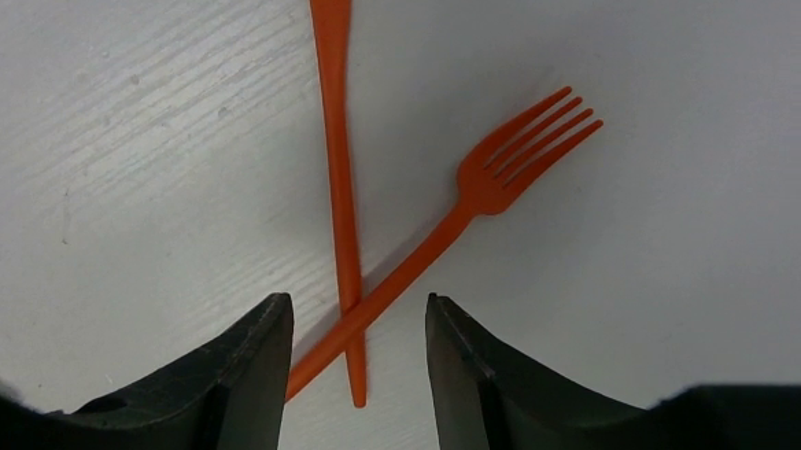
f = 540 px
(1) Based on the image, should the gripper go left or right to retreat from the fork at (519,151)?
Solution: left
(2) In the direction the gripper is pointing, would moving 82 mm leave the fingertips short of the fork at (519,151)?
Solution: No
